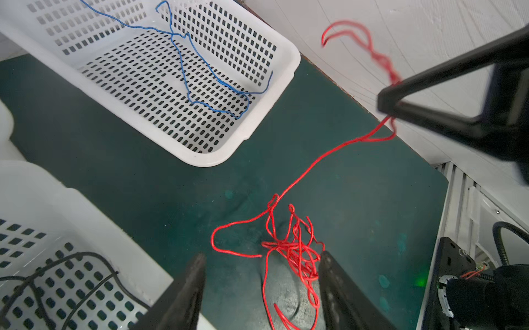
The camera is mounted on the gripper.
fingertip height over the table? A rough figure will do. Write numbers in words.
one hundred eighty-three millimetres
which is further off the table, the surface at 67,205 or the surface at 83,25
the surface at 67,205
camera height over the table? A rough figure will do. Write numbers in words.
two hundred eighty-six millimetres
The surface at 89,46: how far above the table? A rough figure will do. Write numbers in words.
eighteen millimetres
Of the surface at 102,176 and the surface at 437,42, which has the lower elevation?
the surface at 102,176
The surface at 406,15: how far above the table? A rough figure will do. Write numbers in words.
one hundred fifty-four millimetres
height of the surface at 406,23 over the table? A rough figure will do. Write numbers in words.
one hundred forty-five millimetres
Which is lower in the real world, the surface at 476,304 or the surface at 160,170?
the surface at 160,170
